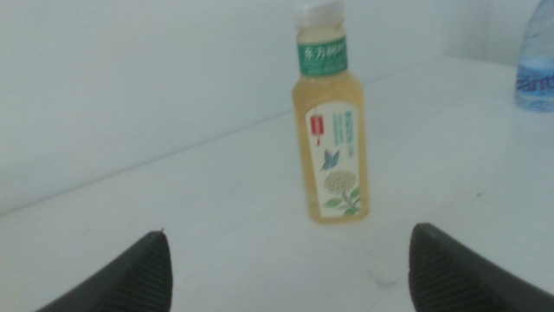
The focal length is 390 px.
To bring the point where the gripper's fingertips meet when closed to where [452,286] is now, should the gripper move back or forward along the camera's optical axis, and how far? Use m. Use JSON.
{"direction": "back", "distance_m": 0.027}

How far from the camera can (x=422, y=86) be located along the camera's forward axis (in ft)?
2.22

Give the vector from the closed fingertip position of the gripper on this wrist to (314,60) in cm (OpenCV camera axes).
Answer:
(2.5, -10.6, 18.8)

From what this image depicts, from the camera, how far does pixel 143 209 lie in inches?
18.10

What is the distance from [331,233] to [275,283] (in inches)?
3.16

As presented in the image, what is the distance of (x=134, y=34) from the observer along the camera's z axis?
0.49 meters

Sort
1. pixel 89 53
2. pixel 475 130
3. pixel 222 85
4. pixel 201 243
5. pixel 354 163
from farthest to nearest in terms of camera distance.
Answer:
pixel 222 85
pixel 475 130
pixel 89 53
pixel 201 243
pixel 354 163

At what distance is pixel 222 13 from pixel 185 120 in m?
0.16

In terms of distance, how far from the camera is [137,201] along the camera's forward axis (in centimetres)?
47.7

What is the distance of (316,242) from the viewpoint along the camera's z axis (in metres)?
0.37

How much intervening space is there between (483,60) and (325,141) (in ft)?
2.34

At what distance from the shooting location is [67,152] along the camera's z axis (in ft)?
1.66

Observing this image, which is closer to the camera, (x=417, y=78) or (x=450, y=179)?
(x=450, y=179)

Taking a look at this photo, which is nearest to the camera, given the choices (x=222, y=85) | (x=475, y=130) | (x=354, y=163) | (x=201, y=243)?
(x=354, y=163)

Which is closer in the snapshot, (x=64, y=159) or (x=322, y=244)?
(x=322, y=244)

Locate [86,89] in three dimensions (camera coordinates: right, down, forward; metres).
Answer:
(-0.237, -0.082, 0.489)

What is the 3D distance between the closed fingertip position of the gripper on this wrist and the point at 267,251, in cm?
25.4

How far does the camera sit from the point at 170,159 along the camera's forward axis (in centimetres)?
56.9

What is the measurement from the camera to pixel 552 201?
1.216 ft

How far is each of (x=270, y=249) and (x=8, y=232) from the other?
0.32m

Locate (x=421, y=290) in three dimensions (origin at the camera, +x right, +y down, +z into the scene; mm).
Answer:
(40, 38, 110)

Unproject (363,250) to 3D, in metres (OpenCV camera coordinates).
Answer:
(0.078, 0.084, 0.351)

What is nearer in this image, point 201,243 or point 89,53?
point 201,243

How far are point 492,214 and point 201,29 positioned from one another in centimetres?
41.5

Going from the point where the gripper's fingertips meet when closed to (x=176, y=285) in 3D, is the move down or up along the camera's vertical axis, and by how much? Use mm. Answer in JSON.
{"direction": "down", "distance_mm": 82}

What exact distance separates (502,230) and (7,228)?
0.53m

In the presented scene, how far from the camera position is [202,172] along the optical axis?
52.2 centimetres
